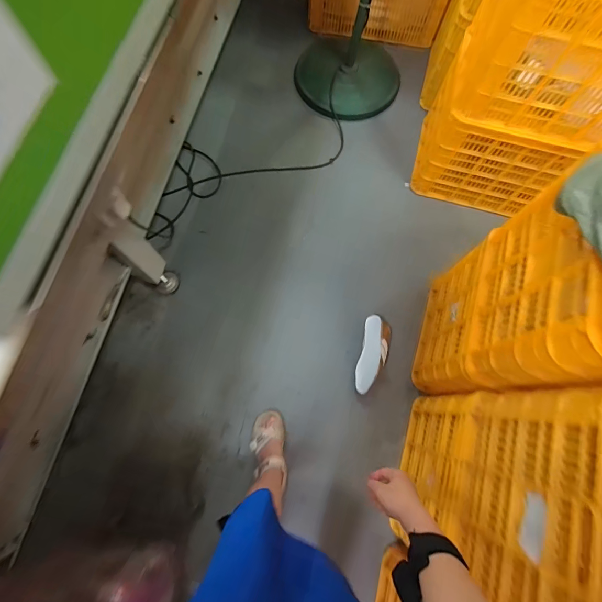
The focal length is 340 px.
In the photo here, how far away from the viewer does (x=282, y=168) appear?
1.388m

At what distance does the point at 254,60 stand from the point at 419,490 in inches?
71.66

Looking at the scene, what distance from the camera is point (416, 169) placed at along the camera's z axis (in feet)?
4.602

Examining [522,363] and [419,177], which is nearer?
[522,363]

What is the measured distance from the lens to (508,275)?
736 mm

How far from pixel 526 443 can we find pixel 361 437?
56.3 centimetres

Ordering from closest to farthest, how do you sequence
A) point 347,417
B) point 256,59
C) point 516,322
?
point 516,322
point 347,417
point 256,59

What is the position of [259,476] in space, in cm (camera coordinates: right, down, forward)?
(-11.6, 49.5, 94.8)

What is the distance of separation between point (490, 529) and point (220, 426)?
784 millimetres

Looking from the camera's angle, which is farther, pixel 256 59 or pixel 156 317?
pixel 256 59

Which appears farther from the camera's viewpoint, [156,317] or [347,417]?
[156,317]

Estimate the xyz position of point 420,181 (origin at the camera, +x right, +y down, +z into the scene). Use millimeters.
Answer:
(490, -490, 1378)

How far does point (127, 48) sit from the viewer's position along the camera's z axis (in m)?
0.467

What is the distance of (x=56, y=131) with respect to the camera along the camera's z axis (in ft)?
1.506

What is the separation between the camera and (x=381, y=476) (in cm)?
56.1

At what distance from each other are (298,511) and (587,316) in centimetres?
85.0

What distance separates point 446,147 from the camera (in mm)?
1099

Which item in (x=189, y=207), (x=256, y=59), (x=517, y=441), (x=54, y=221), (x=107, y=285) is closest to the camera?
(x=54, y=221)

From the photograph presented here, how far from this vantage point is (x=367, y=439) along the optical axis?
1060 mm

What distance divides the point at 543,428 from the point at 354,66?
151.0 cm

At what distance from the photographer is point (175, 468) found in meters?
1.057

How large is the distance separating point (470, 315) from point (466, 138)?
1.966 ft

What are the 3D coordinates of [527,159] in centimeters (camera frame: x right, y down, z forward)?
(73.9, -46.1, 109.8)
